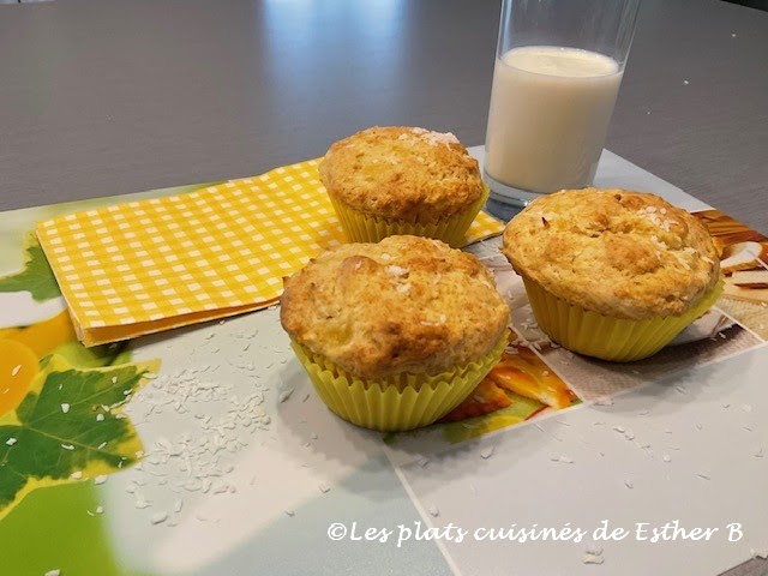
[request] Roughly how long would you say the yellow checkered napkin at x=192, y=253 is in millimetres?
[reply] 171 mm
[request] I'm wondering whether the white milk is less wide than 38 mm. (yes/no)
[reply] no
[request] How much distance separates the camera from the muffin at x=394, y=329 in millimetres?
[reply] 325 mm
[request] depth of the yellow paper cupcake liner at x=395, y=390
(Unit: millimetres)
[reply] 328 mm
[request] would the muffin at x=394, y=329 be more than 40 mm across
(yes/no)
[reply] yes
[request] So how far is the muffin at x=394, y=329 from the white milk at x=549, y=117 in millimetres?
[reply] 155 mm
